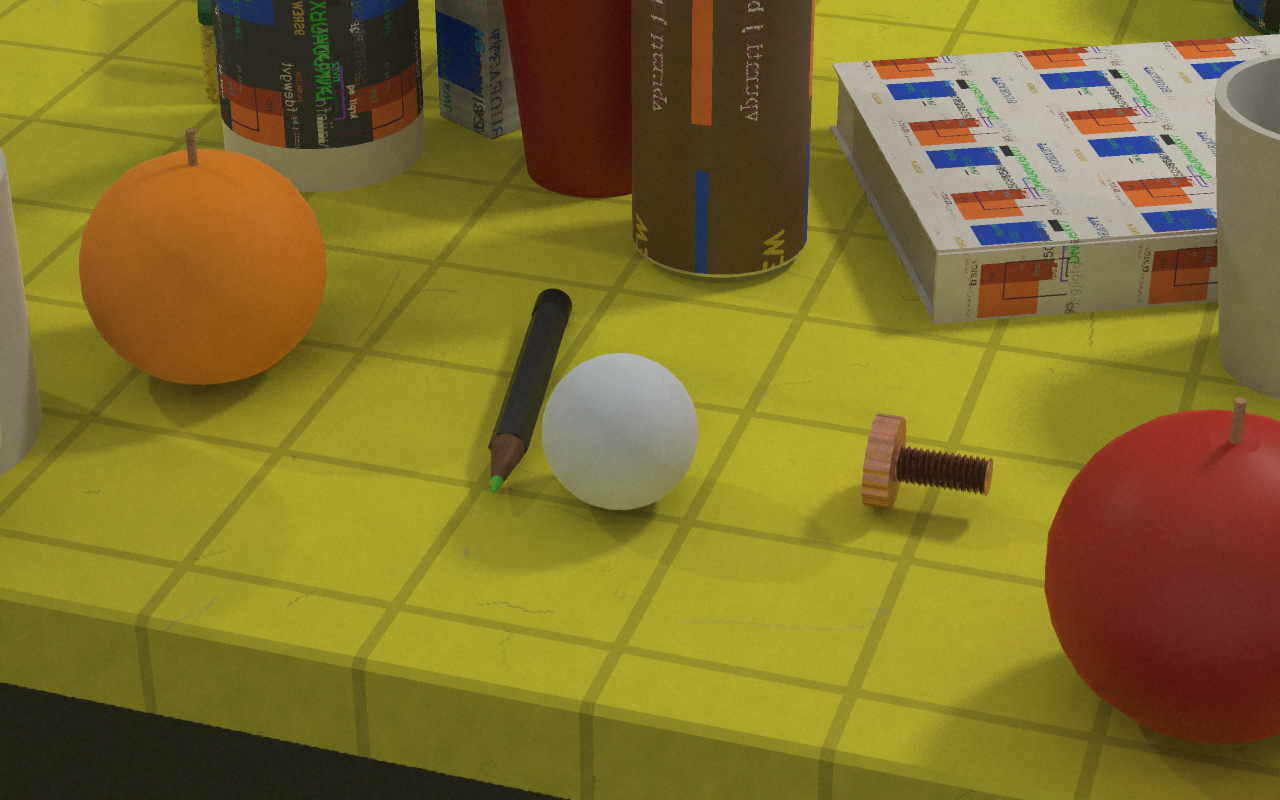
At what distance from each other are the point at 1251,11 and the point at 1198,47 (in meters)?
0.078

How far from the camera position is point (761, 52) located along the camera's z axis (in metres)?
0.721

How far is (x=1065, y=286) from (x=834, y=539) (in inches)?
5.49

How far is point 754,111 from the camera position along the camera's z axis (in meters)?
0.730

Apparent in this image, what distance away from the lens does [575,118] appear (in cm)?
79.4

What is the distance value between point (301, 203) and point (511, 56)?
0.131 metres

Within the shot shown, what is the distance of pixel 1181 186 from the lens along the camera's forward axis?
2.504ft

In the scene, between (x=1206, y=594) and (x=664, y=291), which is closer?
(x=1206, y=594)

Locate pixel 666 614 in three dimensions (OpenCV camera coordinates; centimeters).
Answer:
(0.6, 5.2, 61.5)

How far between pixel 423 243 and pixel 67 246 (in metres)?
0.109

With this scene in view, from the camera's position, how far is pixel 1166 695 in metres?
0.544

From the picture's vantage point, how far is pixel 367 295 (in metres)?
0.755

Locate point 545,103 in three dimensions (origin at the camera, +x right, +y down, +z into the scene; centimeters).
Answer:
(-2.9, -9.2, 79.6)

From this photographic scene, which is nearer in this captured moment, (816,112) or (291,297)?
(291,297)

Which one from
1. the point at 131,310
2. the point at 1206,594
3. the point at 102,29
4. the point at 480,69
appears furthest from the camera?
the point at 102,29

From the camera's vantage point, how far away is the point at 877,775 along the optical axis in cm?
56.8

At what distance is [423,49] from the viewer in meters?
0.914

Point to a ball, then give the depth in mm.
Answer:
(619,431), 630 mm
